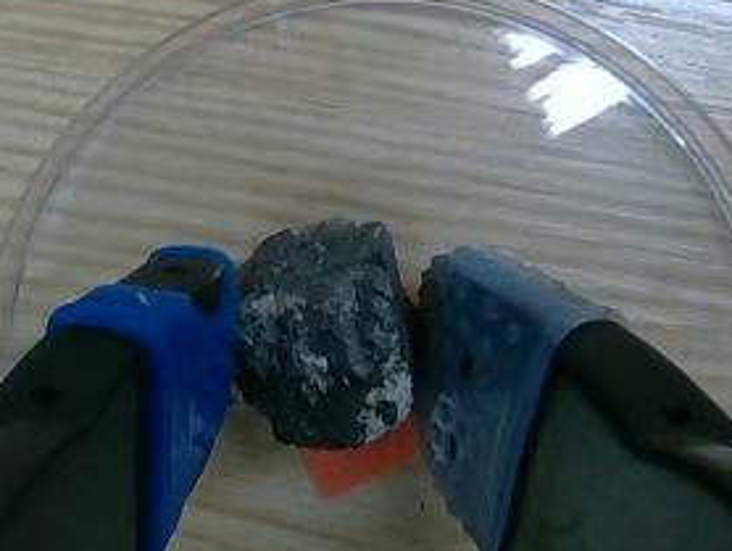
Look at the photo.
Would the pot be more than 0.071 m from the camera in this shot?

This photo doesn't show any pot.

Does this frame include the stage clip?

nope

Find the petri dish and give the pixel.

x=151, y=156

